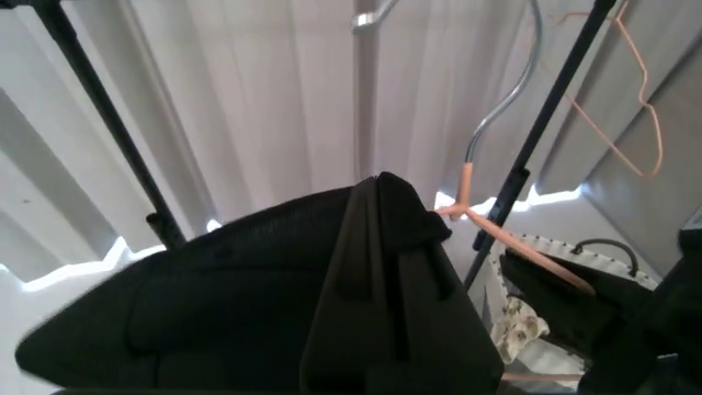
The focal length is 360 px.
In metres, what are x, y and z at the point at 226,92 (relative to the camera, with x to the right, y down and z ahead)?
(-0.315, -0.281, 0.922)

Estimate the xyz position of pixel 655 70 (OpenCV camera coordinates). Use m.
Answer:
(1.024, -0.435, 1.172)

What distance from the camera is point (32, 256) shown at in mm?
1215

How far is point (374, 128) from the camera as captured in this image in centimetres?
111.5

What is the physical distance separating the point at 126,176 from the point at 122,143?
2.258 ft

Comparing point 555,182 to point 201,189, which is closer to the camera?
point 201,189

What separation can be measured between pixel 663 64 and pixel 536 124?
34.83 inches

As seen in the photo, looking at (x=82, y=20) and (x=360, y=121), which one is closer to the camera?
(x=82, y=20)

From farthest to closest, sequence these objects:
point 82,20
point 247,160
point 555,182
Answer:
point 555,182, point 247,160, point 82,20

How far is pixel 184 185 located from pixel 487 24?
1008 millimetres

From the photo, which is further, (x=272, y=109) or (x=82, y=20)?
(x=272, y=109)

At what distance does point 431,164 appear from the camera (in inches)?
49.56

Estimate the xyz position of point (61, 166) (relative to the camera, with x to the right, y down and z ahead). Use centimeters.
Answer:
(-83.0, -10.1, 102.3)

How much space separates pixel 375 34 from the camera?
885mm

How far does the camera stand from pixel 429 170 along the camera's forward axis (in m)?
1.28

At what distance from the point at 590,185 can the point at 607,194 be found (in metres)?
0.08

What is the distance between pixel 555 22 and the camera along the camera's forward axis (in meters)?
0.92

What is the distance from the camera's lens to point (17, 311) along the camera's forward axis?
1.24m

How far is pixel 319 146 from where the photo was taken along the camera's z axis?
3.662 feet

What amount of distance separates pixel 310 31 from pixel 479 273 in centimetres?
78.4

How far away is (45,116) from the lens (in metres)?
0.89

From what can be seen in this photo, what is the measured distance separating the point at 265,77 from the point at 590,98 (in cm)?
104.2

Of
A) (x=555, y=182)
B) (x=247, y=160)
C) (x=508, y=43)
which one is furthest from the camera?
(x=555, y=182)
